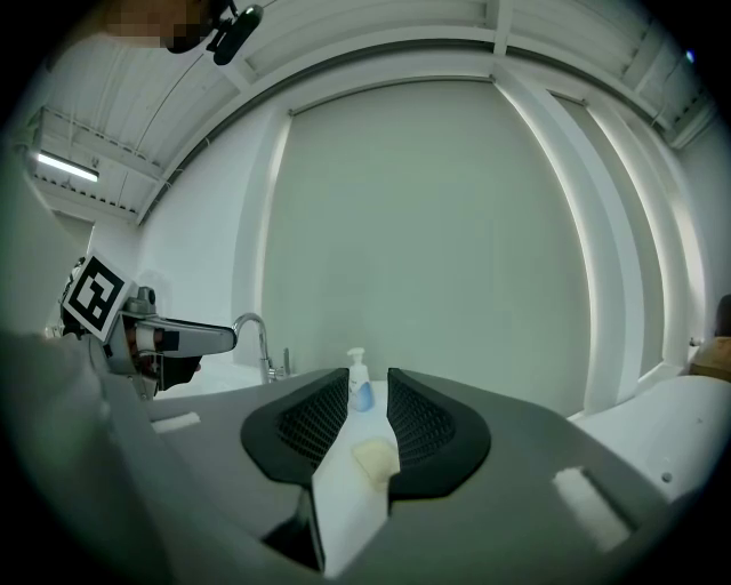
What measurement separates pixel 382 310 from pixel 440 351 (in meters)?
0.251

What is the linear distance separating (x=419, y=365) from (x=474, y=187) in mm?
720

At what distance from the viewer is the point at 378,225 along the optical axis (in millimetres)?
659

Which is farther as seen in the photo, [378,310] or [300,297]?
[300,297]

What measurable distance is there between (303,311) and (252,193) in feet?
2.179

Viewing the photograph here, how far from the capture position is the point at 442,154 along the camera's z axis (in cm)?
62.1

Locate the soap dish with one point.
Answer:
(374, 459)

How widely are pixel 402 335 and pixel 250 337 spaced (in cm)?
66.7

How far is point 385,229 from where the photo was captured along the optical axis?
649 millimetres

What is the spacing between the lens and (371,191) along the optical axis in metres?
0.685

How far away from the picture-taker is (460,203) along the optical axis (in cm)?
58.2

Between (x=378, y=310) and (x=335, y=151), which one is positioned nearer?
(x=378, y=310)

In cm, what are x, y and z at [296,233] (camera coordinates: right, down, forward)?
(-32.9, -25.7, 76.1)

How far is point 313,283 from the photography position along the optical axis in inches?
27.69

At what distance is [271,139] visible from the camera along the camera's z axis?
80.7cm

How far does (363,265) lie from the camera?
65.5 cm

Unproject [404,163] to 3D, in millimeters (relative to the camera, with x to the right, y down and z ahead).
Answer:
(172, -552, 661)

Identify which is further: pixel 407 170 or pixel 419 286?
pixel 407 170
